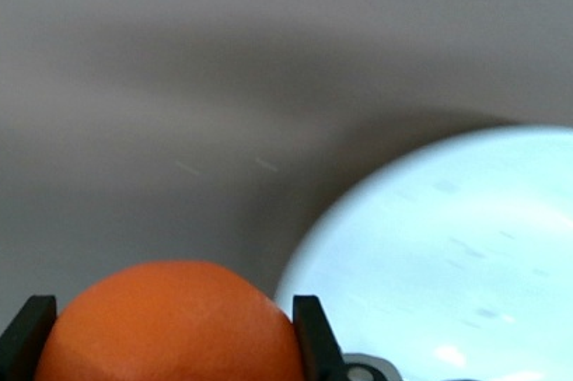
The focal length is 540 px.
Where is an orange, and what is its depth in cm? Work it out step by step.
Pixel: (173, 352)
Endpoints: (44, 351), (299, 351)
Size in pixels = 299 - 44 = 255 px
Physical size: about 6.2 cm
Distance = focal length * physical size / size in pixels = 540 * 6.2 / 255 = 13.1 cm
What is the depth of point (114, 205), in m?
0.294
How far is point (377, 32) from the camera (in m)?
0.260
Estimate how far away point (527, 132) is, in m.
0.258
